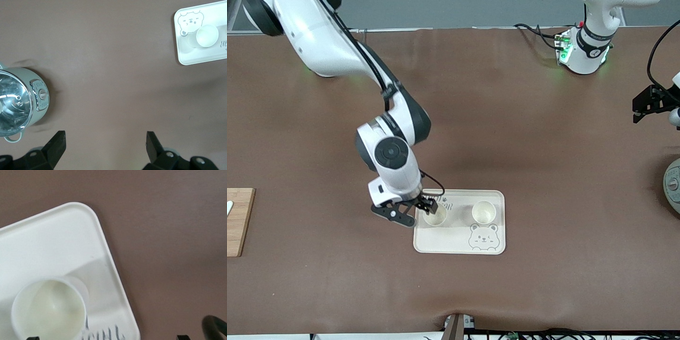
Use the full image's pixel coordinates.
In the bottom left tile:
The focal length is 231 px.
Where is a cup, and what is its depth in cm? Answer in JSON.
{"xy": [49, 311], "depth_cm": 30.7}
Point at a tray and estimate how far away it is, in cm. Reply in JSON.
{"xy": [21, 249], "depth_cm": 30.4}
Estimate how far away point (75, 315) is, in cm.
30.6
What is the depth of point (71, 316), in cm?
30.7
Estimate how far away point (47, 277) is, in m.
0.304
